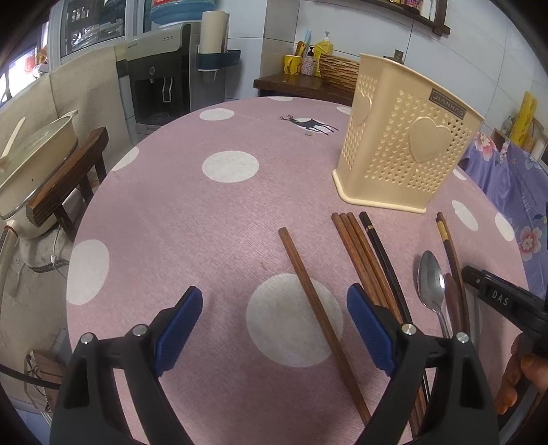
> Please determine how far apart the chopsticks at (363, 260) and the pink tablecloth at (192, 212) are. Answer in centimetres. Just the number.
16.4
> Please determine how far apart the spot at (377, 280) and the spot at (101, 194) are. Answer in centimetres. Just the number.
31.9
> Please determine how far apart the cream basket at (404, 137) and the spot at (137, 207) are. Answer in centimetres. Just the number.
27.4
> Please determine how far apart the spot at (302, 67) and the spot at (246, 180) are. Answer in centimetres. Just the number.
95.4
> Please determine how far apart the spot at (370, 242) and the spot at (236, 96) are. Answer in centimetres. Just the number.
89.8
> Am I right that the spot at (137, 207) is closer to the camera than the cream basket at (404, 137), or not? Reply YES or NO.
NO
